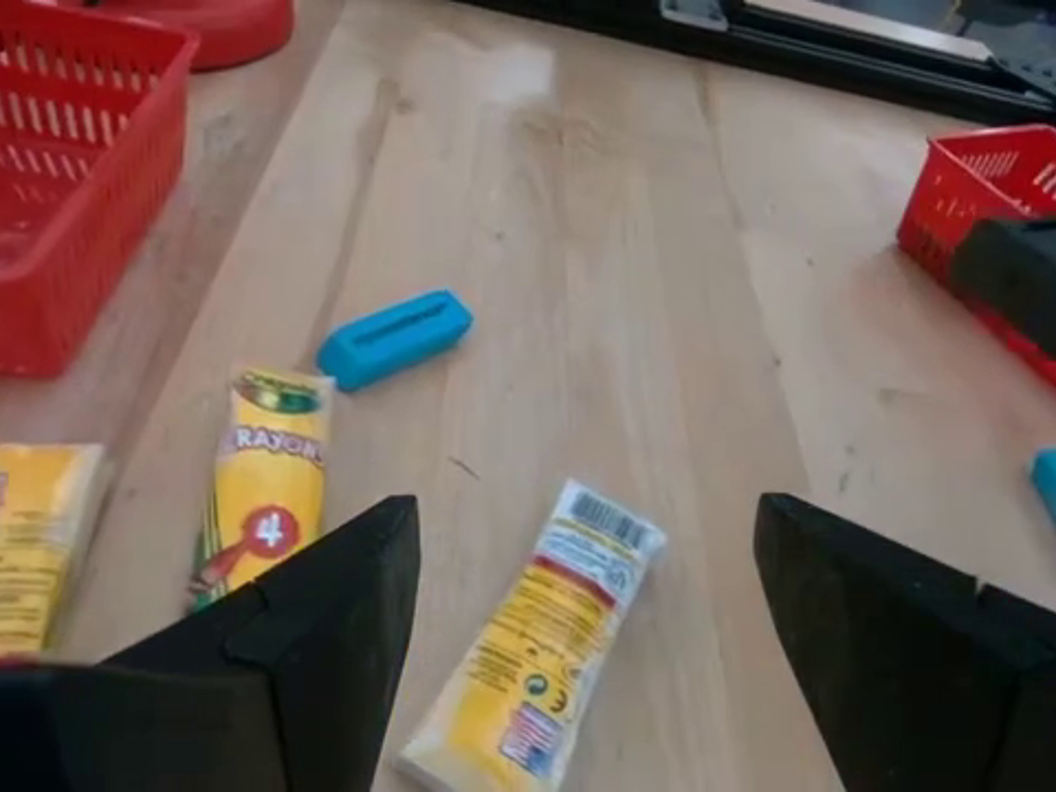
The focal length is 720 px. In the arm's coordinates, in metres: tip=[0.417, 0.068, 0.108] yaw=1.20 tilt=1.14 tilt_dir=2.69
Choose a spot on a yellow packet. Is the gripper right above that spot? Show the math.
Yellow packet: pixel (548, 628)
Where the gripper would land: (500, 733)
Offset right in the picture ≈ 0.012 m
Offset up in the picture ≈ 0.026 m
Picture right, in the arm's axes = (cos(yaw), sin(yaw)) = (cos(1.20), sin(1.20)) = (0.362, 0.932)
Picture up, in the arm's axes = (-sin(yaw), cos(yaw)) = (-0.932, 0.362)
Move = offset right × picture right + offset up × picture up = 0.012 × (0.362, 0.932) + 0.026 × (-0.932, 0.362) = (-0.020, 0.021) m
Target = tip + move = (0.417, 0.068) + (-0.020, 0.021) = (0.397, 0.089) m
Length of the move = √((-0.020)² + 0.021²) = 0.029 m
Lined up (within 0.02 m)? 0.029 ≥ 0.02, so no
